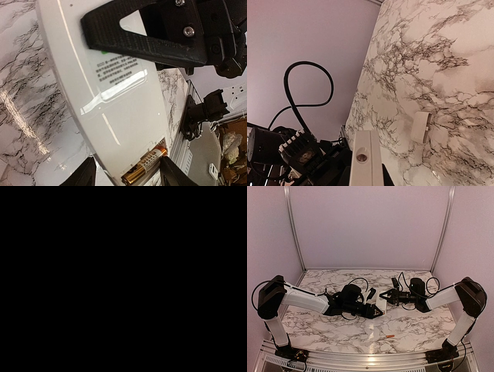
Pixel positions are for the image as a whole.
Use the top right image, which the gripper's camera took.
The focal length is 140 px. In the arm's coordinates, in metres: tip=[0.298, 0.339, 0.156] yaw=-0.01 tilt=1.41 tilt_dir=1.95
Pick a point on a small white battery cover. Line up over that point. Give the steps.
Small white battery cover: at (421, 126)
Spot straight below the gripper: (466, 165)
Gap right in the image ≈ -0.055 m
Gap up in the image ≈ 0.087 m
Image right, in the arm's axes = (cos(yaw), sin(yaw)) = (cos(-0.01), sin(-0.01)) = (1.000, -0.010)
Image up, in the arm's axes = (-sin(yaw), cos(yaw)) = (0.010, 1.000)
Move = gap right × image right + gap up × image up = -0.055 × (1.000, -0.010) + 0.087 × (0.010, 1.000) = (-0.054, 0.088) m
Goal = tip + move = (0.298, 0.339) + (-0.054, 0.088) = (0.244, 0.427) m
Distance to move = √((-0.054)² + 0.088²) = 0.103 m
Lined up before the move (within 0.02 m)? 0.103 ≥ 0.02, so no
